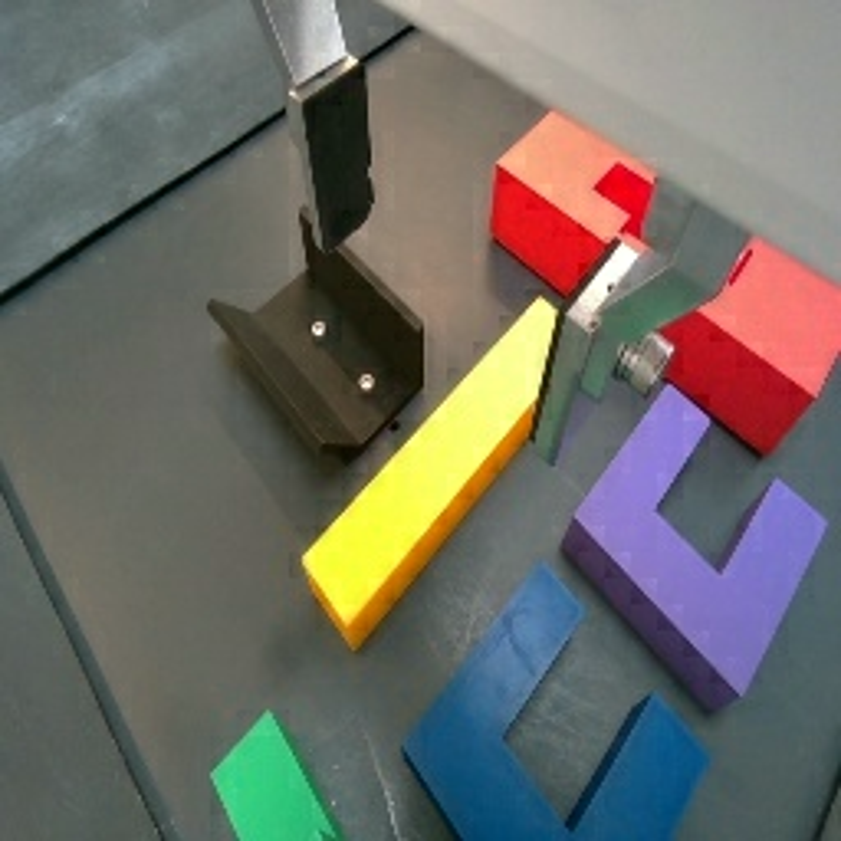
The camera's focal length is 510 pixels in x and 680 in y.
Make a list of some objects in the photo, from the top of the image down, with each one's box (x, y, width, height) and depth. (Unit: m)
1. red block: [489, 112, 165, 184]; 0.359 m
2. black metal bracket: [207, 210, 217, 250]; 0.361 m
3. red block: [664, 240, 177, 213]; 0.298 m
4. yellow rectangular block: [302, 299, 253, 348]; 0.263 m
5. purple U-shaped block: [562, 388, 266, 322]; 0.254 m
6. blue U-shaped block: [404, 565, 302, 276]; 0.223 m
7. green block: [210, 713, 132, 128]; 0.210 m

